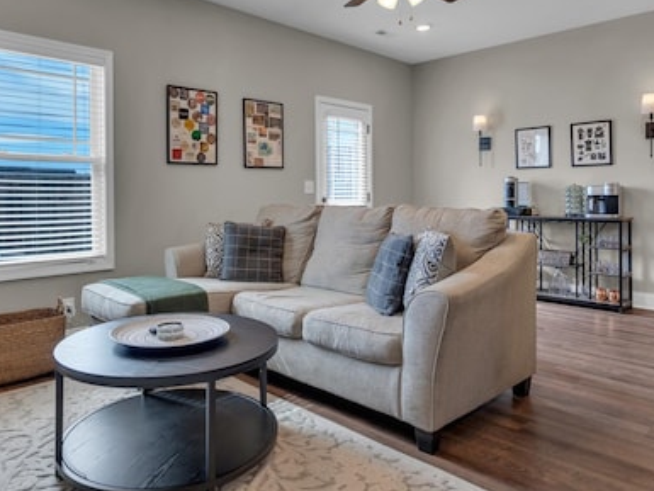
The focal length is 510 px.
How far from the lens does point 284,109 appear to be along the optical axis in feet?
16.2

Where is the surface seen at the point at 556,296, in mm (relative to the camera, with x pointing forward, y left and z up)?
(5305, -2276, -490)

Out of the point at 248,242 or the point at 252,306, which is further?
the point at 248,242

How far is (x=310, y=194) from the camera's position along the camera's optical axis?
17.4 ft

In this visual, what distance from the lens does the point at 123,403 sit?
242 cm

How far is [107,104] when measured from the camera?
141 inches

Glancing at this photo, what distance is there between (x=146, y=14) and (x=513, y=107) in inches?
156

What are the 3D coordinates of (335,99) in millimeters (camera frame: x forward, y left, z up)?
(5467, -85, 1607)

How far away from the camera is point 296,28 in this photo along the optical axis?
497 centimetres

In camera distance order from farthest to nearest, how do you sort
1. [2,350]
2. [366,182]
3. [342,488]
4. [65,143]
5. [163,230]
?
[366,182] → [163,230] → [65,143] → [2,350] → [342,488]

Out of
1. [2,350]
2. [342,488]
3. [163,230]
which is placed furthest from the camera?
[163,230]

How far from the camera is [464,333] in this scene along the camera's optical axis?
2280 millimetres

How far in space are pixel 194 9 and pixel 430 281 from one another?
3152 mm

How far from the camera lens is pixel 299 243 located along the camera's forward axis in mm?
3611

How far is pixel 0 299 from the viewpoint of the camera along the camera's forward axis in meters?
3.18

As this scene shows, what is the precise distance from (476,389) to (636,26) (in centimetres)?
426

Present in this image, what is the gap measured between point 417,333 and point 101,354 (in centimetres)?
125

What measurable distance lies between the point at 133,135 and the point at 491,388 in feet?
9.85

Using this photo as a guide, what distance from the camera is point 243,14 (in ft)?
14.8

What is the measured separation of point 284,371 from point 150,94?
96.0 inches

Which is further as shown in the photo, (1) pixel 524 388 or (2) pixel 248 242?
(2) pixel 248 242

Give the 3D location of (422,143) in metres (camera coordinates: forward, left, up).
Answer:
(6.51, -1.20, 1.32)
